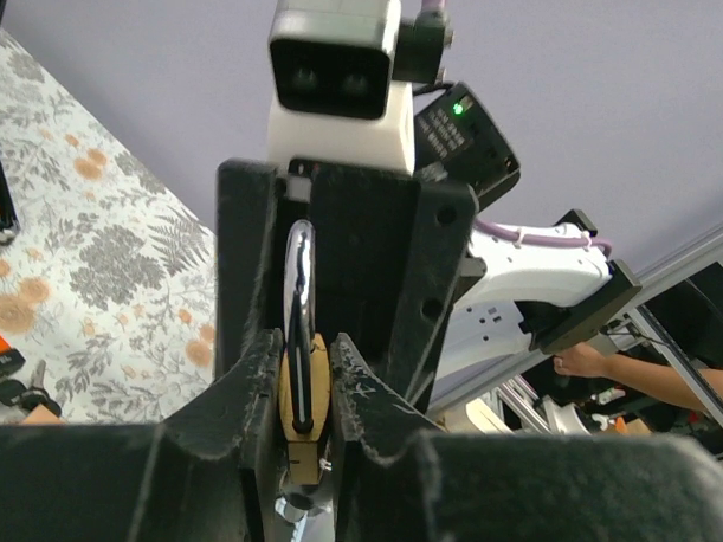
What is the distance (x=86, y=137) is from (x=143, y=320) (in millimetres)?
317

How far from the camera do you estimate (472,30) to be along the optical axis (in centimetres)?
67.8

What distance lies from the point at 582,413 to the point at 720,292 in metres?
0.723

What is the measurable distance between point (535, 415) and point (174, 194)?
3.504 ft

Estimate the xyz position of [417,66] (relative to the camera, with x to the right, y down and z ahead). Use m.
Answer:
(0.018, -0.068, 0.173)

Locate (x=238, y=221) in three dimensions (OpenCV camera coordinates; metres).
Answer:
(-0.045, -0.018, 0.180)

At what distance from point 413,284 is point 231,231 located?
6.7 cm

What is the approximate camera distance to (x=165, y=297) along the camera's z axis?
0.631 metres

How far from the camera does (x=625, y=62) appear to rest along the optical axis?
0.675 m

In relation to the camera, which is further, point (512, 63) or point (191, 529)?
point (512, 63)

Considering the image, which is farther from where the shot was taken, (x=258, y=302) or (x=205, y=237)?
(x=205, y=237)

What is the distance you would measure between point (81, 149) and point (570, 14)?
67.0 centimetres

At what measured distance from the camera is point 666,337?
95.3cm

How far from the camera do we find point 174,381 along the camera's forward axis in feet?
1.838

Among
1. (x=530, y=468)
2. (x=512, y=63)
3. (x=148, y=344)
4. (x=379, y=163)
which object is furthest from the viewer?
(x=512, y=63)

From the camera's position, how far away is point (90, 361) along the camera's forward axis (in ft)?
1.618

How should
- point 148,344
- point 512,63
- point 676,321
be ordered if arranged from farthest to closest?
point 676,321, point 512,63, point 148,344

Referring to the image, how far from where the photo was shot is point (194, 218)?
31.05 inches

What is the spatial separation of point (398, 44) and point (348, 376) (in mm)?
115

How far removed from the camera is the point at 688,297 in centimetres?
90.0

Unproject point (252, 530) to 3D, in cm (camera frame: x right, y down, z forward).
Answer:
(-1.5, 3.6, 6.9)

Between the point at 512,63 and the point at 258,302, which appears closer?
the point at 258,302

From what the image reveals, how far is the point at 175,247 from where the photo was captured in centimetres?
71.0
